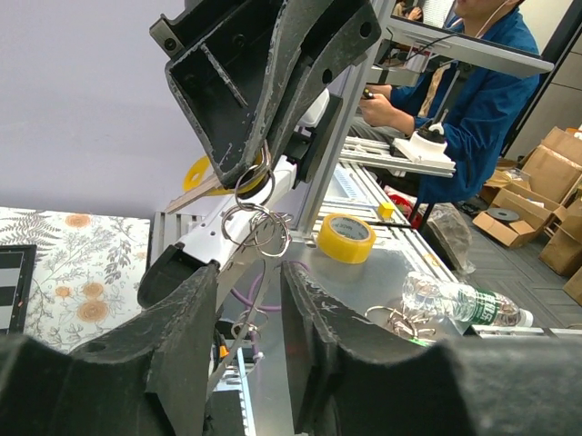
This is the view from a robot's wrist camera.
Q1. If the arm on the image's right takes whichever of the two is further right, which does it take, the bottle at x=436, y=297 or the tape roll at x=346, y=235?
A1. the bottle

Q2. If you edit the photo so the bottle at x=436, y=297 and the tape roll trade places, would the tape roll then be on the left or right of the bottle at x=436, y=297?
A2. right

